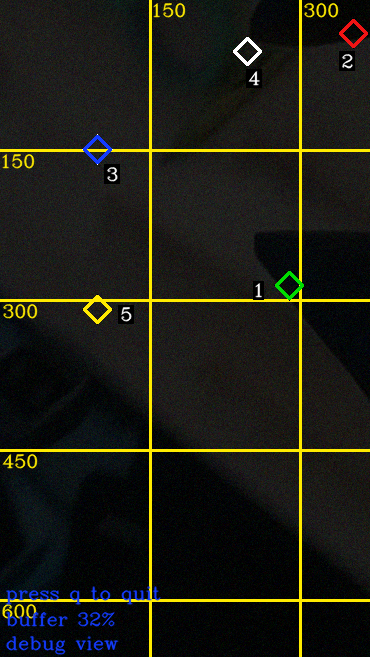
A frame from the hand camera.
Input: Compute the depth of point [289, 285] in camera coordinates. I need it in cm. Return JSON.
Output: {"value_cm": 9.2}
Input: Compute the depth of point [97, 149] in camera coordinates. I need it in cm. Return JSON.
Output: {"value_cm": 27.6}
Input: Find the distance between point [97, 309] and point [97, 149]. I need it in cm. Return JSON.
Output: {"value_cm": 8.0}
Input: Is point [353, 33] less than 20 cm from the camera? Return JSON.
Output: {"value": true}
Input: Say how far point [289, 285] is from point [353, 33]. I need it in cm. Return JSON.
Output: {"value_cm": 3.8}
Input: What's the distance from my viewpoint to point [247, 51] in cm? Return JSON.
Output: {"value_cm": 21.5}
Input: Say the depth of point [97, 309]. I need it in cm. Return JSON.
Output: {"value_cm": 31.7}
